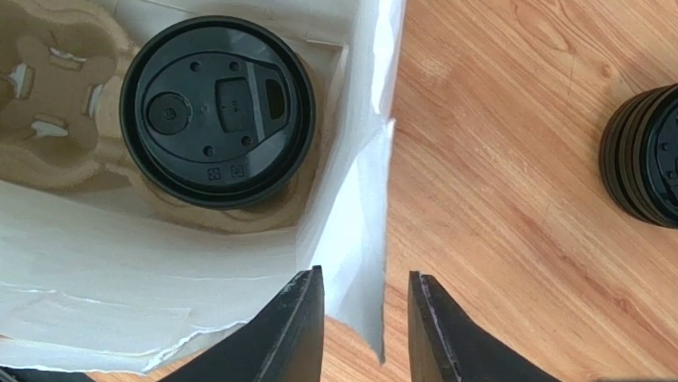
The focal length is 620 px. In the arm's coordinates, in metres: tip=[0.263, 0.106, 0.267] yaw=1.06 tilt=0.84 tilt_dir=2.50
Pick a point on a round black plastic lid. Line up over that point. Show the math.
Round black plastic lid: at (219, 96)
Going straight down, the gripper lands at: (313, 216)
Offset right in the picture ≈ -0.047 m
Offset up in the picture ≈ 0.061 m
Picture right, in the arm's axes = (cos(yaw), sin(yaw)) = (cos(1.06), sin(1.06)) = (0.489, 0.872)
Picture up, in the arm's axes = (-sin(yaw), cos(yaw)) = (-0.872, 0.489)
Move = offset right × picture right + offset up × picture up = -0.047 × (0.489, 0.872) + 0.061 × (-0.872, 0.489) = (-0.076, -0.011) m
Target = tip + move = (0.263, 0.106) + (-0.076, -0.011) = (0.187, 0.095) m
Distance to move = √((-0.076)² + (-0.011)²) = 0.077 m
Lined up to begin with (within 0.02 m)? 0.077 ≥ 0.02, so no
